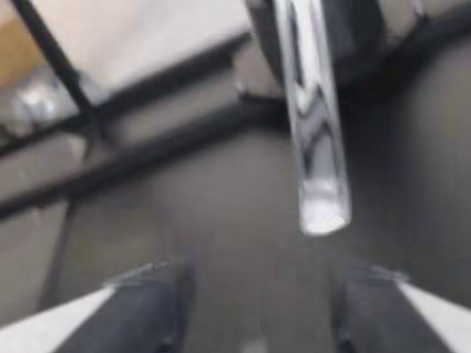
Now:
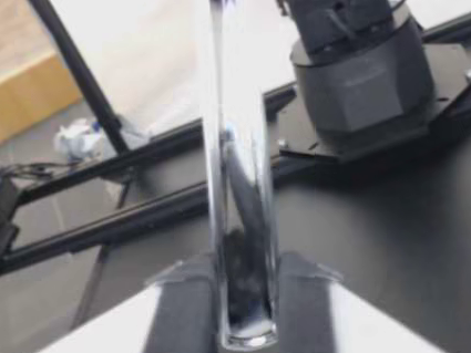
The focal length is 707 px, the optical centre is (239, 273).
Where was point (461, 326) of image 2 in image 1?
[415, 249]
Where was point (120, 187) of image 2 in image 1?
[84, 141]
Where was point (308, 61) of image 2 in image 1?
[262, 3]
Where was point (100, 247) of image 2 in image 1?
[67, 201]
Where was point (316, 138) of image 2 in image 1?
[274, 82]
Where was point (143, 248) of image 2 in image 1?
[110, 198]
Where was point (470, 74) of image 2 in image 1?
[419, 10]
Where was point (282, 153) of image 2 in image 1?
[241, 98]
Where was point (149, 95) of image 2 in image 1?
[107, 49]
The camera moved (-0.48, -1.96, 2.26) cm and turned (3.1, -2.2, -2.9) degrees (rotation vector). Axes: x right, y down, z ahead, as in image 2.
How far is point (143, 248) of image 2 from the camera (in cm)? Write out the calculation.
Match in image 1: (110, 198)
Lens distortion: small
With the camera's turn undone = (110, 198) rotated by (-3.1, 2.2, 2.9) degrees = (141, 231)
Disparity in y = 231 - 248 = -17 px
Pixels from centre = 231 - 273 = -42 px
Depth = (focal length · move down - pixels from centre · move ahead) / disparity = (707 · (-1.96) - (-42) · 2.26) / (-17) = (-1385.72 - (-94.92)) / (-17) = -1290.8 / (-17) = 75.9 cm
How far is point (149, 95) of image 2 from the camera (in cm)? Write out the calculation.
Match in image 1: (107, 49)
Lens distortion: small
With the camera's turn undone = (107, 49) rotated by (-3.1, 2.2, 2.9) degrees = (147, 86)
Disparity in y = 86 - 95 = -9 px, too small to triangulate
Estimated depth ≈ 97.0 cm
